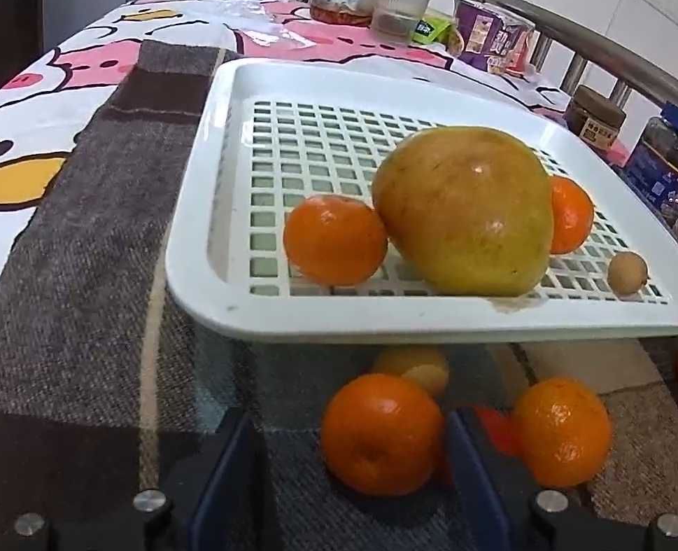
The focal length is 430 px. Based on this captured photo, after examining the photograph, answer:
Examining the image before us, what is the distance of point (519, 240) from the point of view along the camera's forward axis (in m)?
0.140

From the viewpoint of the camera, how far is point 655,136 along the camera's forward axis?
0.998 feet

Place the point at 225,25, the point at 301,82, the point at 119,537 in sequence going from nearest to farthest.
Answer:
the point at 119,537, the point at 301,82, the point at 225,25

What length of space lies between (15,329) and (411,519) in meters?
0.162

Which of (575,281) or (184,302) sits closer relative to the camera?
(184,302)

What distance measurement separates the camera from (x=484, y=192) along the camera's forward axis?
139 mm

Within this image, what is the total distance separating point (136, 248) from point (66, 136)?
15.2 cm

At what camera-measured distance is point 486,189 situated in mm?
139

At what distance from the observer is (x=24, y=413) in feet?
0.371

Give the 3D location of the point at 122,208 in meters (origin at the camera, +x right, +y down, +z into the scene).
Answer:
(-0.108, -0.035, 0.195)

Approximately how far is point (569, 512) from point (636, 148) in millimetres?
400

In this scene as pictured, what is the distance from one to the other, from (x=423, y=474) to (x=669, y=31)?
182.3 cm

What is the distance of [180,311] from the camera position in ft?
0.522

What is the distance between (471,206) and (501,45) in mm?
587

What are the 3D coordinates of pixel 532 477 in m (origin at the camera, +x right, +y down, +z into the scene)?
(0.042, 0.043, 0.079)

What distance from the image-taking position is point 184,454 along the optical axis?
120mm

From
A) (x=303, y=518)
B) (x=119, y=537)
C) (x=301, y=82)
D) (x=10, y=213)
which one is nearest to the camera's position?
(x=119, y=537)

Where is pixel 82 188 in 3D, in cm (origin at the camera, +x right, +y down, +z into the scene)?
(-14.0, -5.0, 20.3)

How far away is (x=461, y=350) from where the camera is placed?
0.174m

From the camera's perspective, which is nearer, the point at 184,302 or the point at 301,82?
the point at 184,302

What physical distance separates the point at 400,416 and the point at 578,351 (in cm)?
12.9

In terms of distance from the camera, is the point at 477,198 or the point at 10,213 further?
the point at 10,213

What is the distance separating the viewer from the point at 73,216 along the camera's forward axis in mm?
186
